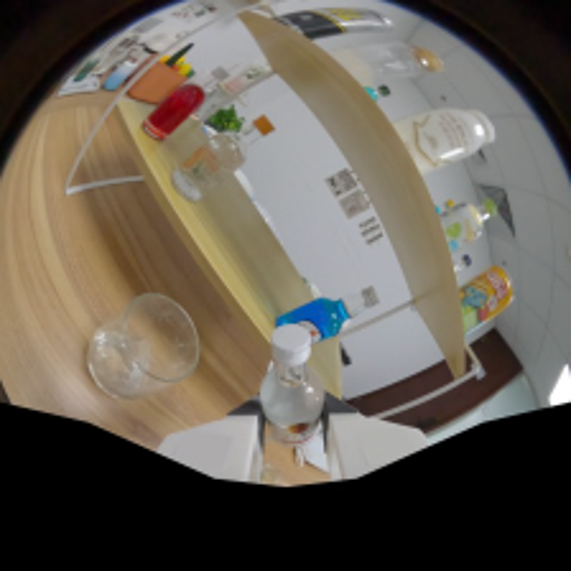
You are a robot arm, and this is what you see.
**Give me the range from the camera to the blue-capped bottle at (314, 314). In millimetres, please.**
197 millimetres, roughly.

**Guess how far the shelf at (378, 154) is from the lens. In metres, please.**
About 0.146 metres from the camera.

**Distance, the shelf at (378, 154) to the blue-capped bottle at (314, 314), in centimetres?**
Around 15.1 centimetres, point to point.

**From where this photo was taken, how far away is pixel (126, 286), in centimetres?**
Looks like 24.0 centimetres.

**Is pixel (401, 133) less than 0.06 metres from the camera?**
No

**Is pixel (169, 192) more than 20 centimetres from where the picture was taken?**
No

